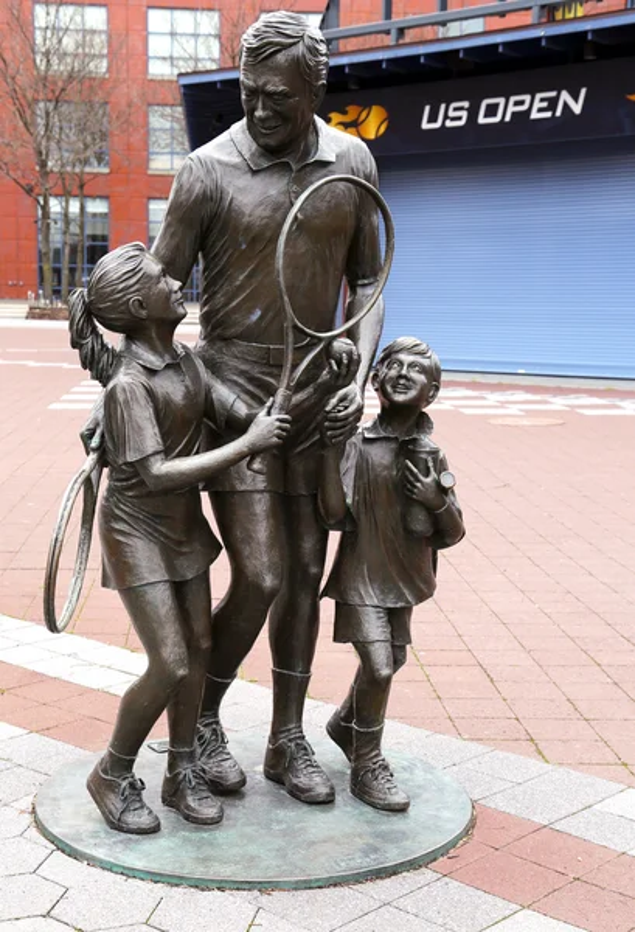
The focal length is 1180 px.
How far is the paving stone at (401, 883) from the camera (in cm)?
327.0
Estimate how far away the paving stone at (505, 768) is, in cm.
414.8
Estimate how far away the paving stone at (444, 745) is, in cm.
431.2
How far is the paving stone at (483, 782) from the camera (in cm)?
401.2
